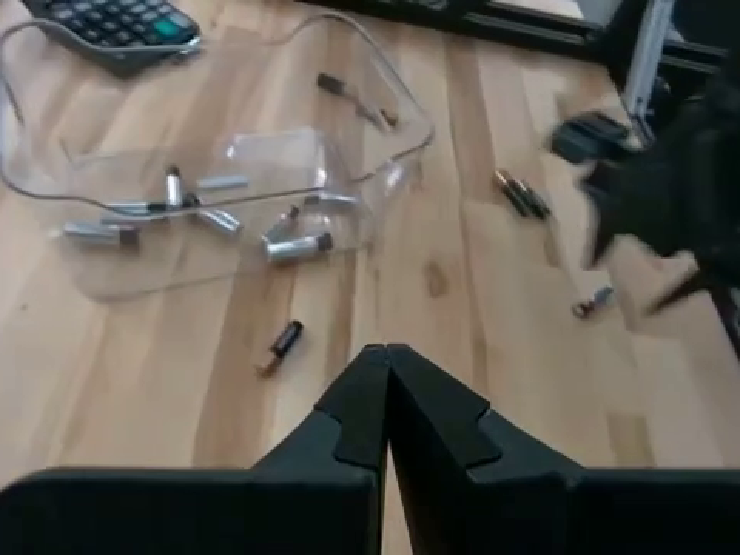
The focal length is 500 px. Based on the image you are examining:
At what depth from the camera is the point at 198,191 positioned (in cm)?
40.1

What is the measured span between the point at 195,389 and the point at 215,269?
9.4cm

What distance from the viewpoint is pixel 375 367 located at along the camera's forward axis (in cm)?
9.1

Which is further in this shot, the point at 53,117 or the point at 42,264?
the point at 53,117

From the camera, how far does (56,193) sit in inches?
14.59

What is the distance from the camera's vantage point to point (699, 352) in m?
0.408

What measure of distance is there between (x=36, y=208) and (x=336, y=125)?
269mm

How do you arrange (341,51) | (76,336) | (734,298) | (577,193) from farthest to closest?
(341,51), (577,193), (734,298), (76,336)

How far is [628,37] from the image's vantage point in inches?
25.97

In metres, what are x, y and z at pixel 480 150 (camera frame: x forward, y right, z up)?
(0.506, 0.110, 0.127)

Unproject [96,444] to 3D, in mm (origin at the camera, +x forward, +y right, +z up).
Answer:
(274, -156, -95)

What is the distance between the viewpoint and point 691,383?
15.25 inches

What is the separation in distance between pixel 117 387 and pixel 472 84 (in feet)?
1.600

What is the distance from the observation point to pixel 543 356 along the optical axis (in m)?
0.373

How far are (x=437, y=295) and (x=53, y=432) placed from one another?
0.268 m

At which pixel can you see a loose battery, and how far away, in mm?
(281, 343), 330 mm

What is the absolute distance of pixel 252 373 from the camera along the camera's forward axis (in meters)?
0.318

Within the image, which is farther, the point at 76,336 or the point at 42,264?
the point at 42,264
